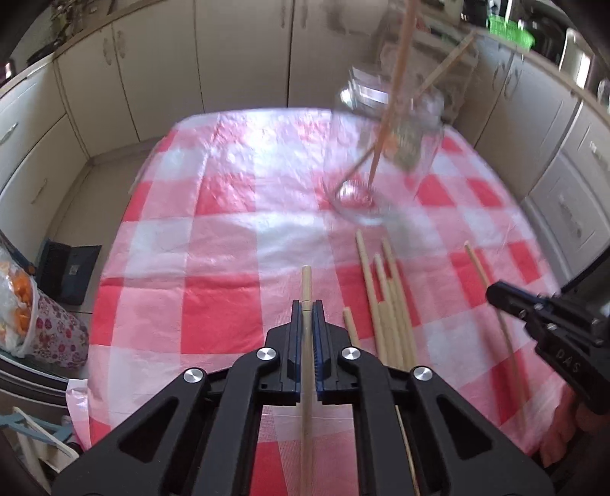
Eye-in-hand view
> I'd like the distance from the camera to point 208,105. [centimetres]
82.7 cm
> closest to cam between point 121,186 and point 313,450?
Point 313,450
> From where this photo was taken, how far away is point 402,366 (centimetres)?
13.0 cm
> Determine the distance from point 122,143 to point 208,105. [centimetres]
51.3 cm
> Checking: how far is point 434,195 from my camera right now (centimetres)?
23.2 cm
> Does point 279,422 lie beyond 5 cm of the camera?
Yes
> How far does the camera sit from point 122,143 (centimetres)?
83.9 cm
